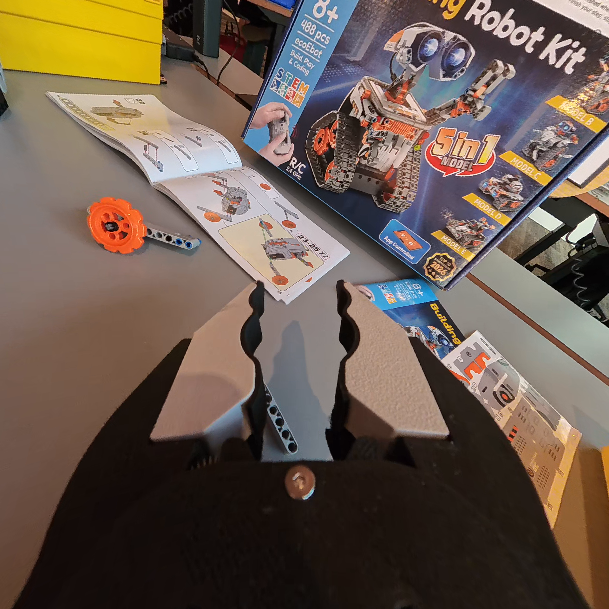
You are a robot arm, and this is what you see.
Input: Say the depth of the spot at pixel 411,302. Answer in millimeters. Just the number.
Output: 281
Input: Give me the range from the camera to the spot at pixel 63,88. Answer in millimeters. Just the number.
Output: 305
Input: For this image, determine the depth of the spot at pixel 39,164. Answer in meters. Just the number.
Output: 0.226
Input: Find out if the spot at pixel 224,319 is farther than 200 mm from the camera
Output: nope
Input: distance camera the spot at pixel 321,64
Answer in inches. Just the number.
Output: 10.9
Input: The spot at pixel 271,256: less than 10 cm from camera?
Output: nope
